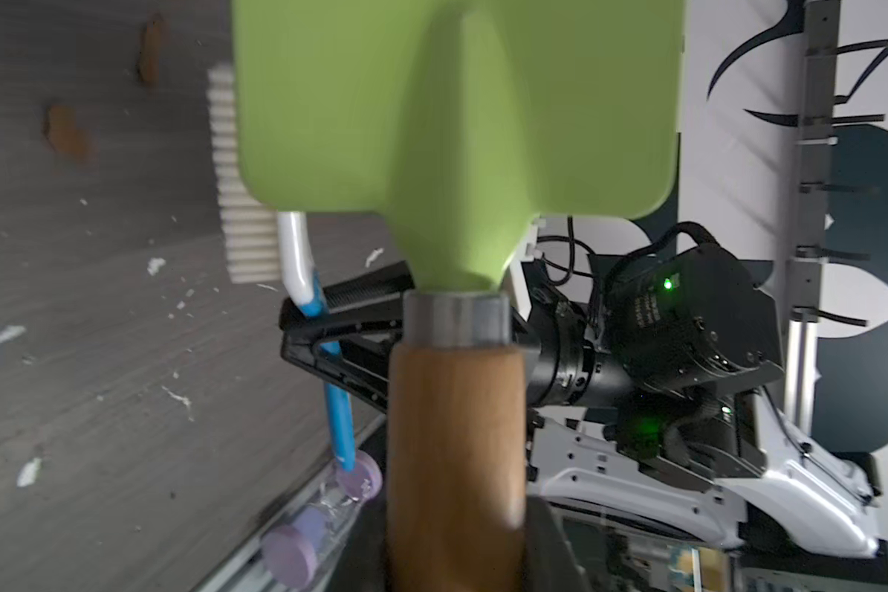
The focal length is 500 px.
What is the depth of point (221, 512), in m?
0.328
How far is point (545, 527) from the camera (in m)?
0.083
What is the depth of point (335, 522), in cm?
42.6
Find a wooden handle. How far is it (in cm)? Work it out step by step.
Location: (469, 573)
Endpoints: (388, 526), (522, 526)
Span in pixels = 522 - 388 = 134 px
Physical span ≈ 1.9 cm
Depth = focal length * physical span / span in pixels = 500 * 1.9 / 134 = 7.1 cm
